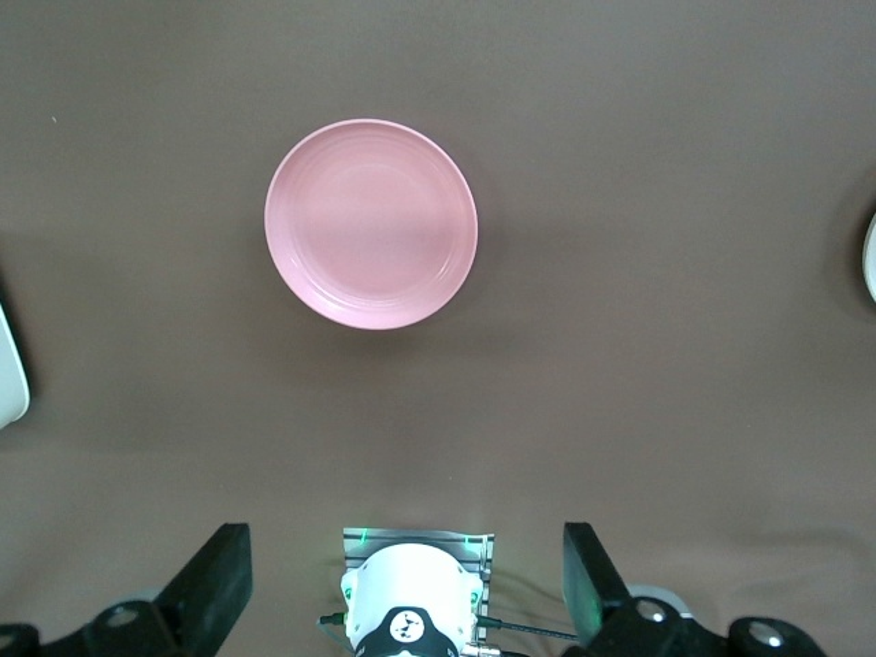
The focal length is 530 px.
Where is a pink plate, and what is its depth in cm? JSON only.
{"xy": [372, 215], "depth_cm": 51.2}
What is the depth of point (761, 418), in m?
0.606
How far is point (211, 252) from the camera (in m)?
0.529
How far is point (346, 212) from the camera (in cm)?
51.1
